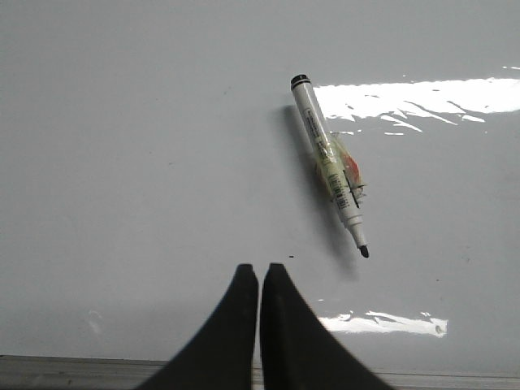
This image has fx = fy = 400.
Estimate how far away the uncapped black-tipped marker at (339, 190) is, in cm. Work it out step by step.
True size ~ 13.2 cm
Edge pixels: (300, 74), (362, 255)
Size in pixels = sqrt((362 - 300)**2 + (255 - 74)**2) = 191 px
Distance from the camera = focal length * true size / size in pixels = 400 * 13.2 / 191 = 27.6 cm
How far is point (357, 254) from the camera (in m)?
0.27
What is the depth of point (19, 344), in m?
0.25
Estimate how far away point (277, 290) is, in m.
0.10
